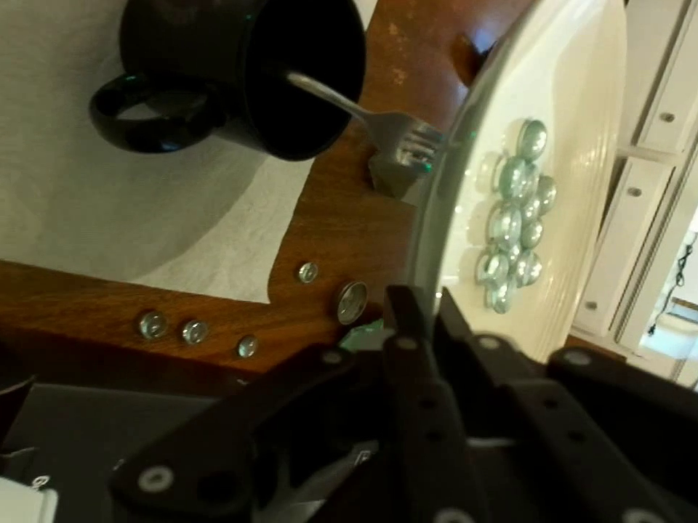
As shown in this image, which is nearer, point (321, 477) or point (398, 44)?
point (321, 477)

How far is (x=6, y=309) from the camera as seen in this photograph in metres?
0.259

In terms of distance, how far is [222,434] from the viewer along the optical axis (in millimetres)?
93

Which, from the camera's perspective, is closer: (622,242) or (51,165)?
(51,165)

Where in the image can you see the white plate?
(575, 153)

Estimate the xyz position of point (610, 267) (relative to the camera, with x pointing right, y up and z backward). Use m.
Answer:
(0.918, -0.022, -1.943)

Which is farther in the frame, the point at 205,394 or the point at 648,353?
the point at 648,353

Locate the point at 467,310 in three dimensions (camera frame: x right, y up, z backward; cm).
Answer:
(4.4, -1.8, -20.0)

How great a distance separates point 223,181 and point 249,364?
15.4 cm

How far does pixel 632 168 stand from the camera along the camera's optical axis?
6.182 ft

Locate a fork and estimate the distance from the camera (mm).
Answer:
(350,105), 260 mm

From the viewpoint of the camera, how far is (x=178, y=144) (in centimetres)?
22.5

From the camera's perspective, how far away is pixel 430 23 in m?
0.463

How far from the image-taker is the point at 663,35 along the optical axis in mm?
1784

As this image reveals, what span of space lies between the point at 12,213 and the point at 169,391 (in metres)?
0.119

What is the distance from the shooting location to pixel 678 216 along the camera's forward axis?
1.851 m

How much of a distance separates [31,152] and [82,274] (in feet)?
0.235

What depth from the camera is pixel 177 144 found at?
225mm

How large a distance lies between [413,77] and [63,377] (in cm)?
36.8
